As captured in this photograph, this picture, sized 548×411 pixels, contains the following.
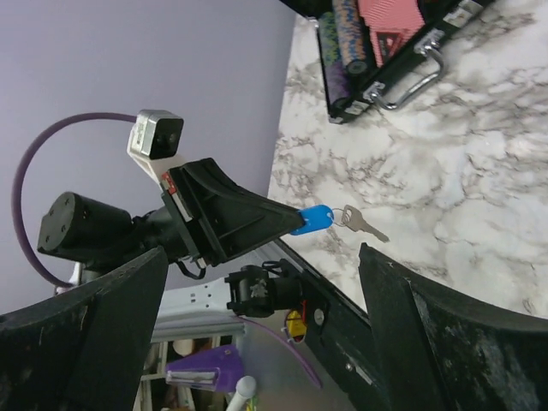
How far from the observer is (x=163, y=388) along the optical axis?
2.64 meters

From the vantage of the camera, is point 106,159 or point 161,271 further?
point 106,159

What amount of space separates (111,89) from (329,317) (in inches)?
24.85

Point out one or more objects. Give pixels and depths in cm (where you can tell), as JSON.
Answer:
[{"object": "bright blue tag", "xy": [312, 219], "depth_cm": 30.0}, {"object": "keys", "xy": [360, 224]}, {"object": "small ring", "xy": [340, 215]}]

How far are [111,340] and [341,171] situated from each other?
51.5 centimetres

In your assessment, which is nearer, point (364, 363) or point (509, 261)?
point (509, 261)

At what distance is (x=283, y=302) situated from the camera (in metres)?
0.63

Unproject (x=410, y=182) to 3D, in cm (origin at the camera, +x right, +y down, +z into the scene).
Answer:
(17.5, -3.2, 43.6)

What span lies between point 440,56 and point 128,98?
611 mm

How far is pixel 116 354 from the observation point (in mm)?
100

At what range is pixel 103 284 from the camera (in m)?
0.10

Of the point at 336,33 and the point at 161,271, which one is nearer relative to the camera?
the point at 161,271

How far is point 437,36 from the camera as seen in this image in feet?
1.22

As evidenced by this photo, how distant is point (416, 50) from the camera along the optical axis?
391 millimetres

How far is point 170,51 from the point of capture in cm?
72.4

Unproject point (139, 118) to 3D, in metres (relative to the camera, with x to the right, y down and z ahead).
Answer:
(-0.124, -0.080, 0.301)

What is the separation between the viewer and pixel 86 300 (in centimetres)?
8.7

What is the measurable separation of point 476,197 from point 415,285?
0.31 m
